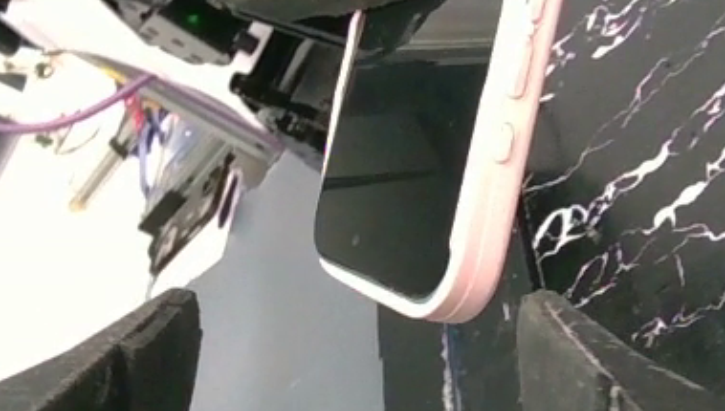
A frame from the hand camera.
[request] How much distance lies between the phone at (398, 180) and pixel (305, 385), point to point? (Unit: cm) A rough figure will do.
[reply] My estimate is 43 cm.
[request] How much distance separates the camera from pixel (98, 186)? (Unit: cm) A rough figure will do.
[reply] Approximately 148 cm.
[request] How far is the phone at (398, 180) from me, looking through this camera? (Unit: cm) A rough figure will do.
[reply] Somewhere near 18 cm.
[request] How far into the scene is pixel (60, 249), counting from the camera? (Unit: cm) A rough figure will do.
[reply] Depth: 152 cm.
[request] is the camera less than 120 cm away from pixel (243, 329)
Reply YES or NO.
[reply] YES.
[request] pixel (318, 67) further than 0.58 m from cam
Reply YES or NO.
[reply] NO.
